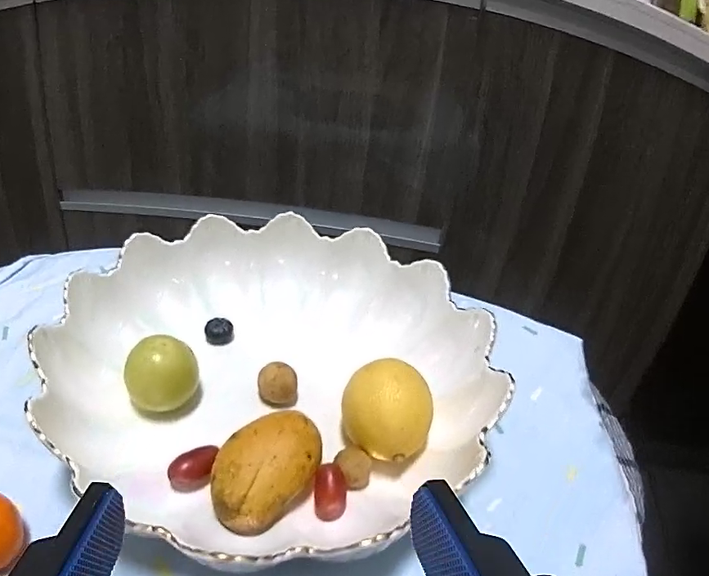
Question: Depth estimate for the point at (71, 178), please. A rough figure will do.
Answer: 68 centimeters, roughly.

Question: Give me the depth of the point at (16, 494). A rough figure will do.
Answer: 22 centimeters or so.

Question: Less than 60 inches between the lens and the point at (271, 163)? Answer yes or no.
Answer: Yes

